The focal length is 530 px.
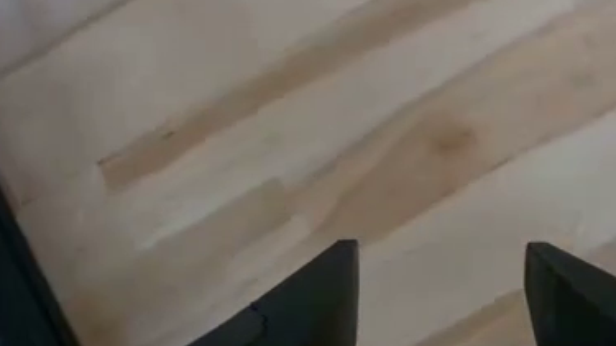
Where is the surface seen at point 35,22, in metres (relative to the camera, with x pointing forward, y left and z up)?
(0.249, 0.116, 0.065)

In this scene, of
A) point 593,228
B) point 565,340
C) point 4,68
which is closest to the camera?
point 565,340

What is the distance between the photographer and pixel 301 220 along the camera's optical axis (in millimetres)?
221

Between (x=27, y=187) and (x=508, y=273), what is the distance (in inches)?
8.14

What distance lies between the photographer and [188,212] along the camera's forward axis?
0.233 metres

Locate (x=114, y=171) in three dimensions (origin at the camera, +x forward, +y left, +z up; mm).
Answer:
(241, 80, 1)

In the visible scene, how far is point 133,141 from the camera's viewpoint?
0.239 metres

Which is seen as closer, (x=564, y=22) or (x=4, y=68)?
(x=564, y=22)

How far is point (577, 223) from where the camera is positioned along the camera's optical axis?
0.637 feet

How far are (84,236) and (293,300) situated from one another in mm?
189

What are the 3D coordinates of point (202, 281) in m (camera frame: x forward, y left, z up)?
(0.231, 0.042, -0.045)

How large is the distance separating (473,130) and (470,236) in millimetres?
43

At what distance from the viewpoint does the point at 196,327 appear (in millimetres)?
232

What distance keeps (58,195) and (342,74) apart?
133mm

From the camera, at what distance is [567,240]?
0.195 metres

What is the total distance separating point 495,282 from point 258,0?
0.493 ft

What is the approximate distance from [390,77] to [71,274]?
15.9 cm

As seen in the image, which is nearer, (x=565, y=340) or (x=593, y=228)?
(x=565, y=340)

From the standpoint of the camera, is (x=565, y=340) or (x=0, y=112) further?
(x=0, y=112)

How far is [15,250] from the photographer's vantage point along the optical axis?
0.788 ft

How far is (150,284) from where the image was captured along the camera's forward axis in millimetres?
237

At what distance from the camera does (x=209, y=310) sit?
0.756ft

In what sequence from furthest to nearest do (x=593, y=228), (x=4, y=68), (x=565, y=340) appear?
(x=4, y=68)
(x=593, y=228)
(x=565, y=340)
